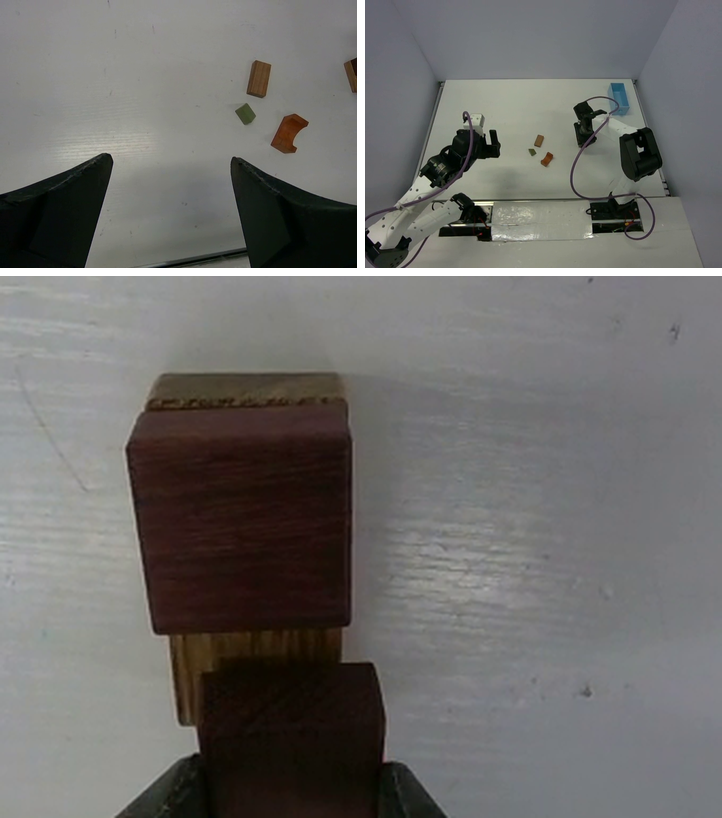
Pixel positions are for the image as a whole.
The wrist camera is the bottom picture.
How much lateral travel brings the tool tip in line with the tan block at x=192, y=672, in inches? Best guess: 0.7 in left.
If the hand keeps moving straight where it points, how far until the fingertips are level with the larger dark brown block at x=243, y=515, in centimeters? 0.8 cm in the pointing direction.
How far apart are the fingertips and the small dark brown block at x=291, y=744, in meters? I estimate 0.017 m.
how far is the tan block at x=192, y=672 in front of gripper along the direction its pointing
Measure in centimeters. Around 1.2 cm to go.
